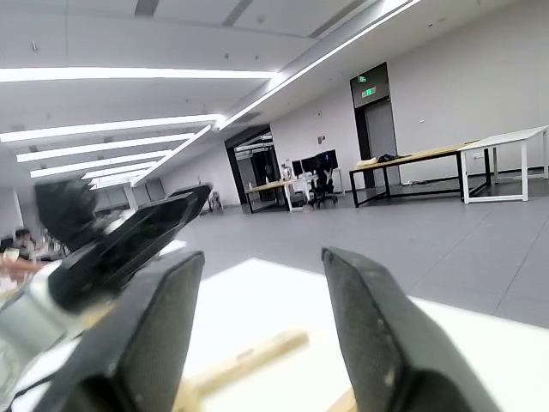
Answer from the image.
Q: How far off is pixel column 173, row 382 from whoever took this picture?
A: Maybe 2.9in.
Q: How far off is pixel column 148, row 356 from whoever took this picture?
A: Maybe 2.5in.
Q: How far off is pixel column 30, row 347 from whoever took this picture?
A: Maybe 8.7in.
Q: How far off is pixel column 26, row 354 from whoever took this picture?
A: Maybe 8.7in.
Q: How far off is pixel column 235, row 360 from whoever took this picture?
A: Maybe 16.3in.
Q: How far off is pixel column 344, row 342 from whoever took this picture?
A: Maybe 3.3in.
